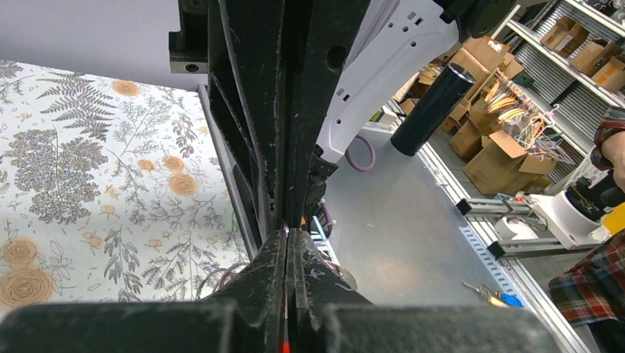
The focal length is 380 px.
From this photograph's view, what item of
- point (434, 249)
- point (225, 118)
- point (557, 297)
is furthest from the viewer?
point (557, 297)

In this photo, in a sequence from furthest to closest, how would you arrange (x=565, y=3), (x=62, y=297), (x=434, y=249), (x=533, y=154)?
1. (x=565, y=3)
2. (x=533, y=154)
3. (x=434, y=249)
4. (x=62, y=297)

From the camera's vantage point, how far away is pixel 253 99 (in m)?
0.13

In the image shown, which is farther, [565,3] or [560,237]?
[565,3]

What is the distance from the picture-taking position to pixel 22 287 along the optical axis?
33.2 cm

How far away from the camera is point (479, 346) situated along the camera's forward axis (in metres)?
0.03

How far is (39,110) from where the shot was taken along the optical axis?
0.49m

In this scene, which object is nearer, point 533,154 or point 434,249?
point 434,249

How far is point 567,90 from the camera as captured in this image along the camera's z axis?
3.62m

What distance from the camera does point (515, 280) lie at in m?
0.72

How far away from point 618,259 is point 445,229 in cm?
49.0

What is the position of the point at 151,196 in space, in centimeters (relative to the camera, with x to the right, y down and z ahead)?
(-20.7, 2.5, 47.4)

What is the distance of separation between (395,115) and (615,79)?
3270 mm

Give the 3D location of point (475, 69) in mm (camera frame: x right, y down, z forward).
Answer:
(1456, -954, 3444)

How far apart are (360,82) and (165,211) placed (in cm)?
28.4

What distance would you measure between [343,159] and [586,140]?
3.45 meters

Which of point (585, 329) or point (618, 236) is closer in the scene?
point (585, 329)

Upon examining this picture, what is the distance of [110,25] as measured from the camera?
0.57 metres

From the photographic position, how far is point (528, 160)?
2714 mm

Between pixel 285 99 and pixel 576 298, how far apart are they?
105.7cm

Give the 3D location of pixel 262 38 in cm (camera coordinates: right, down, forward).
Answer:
(-1.6, -4.4, 12.1)

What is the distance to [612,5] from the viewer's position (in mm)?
3294

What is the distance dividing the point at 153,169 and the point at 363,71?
30.7 centimetres
